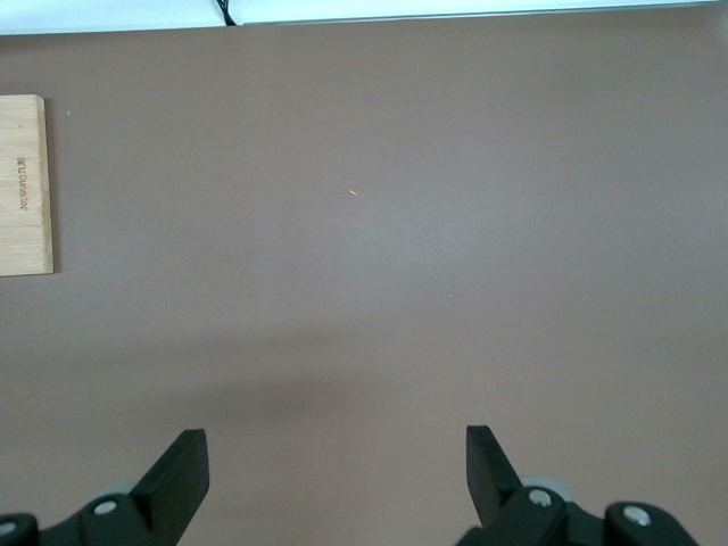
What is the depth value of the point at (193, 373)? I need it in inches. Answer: ~24 inches
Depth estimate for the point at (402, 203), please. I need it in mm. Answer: ~608 millimetres
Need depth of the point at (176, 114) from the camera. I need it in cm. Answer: ~60 centimetres
